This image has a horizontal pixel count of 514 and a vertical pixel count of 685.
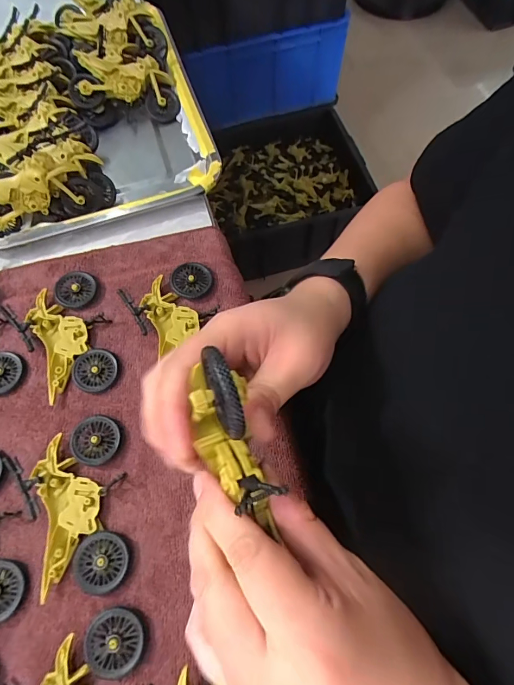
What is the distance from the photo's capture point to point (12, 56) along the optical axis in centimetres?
46.1

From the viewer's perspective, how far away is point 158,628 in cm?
26.7

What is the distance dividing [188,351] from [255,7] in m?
1.20

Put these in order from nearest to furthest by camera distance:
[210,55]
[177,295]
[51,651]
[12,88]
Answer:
[51,651]
[177,295]
[12,88]
[210,55]

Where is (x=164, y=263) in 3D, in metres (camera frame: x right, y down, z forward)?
(-0.088, -0.075, 0.382)

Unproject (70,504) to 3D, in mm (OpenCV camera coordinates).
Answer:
(-136, 118, 293)

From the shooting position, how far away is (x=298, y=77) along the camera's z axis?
46.15 inches

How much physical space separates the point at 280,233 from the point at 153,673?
3.330 feet

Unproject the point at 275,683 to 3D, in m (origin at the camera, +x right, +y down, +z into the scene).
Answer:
(0.006, 0.110, 0.133)

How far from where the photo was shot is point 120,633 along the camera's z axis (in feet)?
0.85

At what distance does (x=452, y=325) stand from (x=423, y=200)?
13.8 cm

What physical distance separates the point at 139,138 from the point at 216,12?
729 millimetres

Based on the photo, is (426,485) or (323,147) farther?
(323,147)

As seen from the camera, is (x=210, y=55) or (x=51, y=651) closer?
(x=51, y=651)

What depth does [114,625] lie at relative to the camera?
10.31 inches

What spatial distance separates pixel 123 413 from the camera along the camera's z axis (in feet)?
1.07

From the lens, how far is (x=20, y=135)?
414mm

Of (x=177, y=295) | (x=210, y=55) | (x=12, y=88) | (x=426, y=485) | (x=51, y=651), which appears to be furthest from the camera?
(x=210, y=55)

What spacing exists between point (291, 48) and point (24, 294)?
105.9 cm

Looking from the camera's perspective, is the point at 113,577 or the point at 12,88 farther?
the point at 12,88

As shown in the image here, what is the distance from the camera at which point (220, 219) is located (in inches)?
44.42

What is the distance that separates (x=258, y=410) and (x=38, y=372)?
0.792ft

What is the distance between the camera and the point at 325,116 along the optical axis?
1.24m
